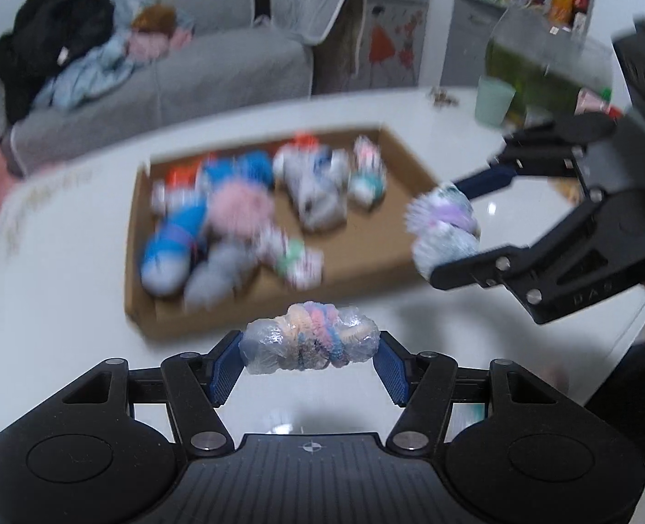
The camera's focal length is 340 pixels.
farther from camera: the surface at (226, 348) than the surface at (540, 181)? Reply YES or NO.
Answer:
NO
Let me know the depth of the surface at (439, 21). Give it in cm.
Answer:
126.4
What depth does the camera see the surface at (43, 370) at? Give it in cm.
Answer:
22.7
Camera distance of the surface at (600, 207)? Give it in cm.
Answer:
11.7
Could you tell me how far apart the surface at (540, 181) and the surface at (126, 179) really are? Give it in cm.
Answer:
62.5
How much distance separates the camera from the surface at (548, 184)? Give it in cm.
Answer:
45.0
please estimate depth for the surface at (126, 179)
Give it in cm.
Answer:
41.4
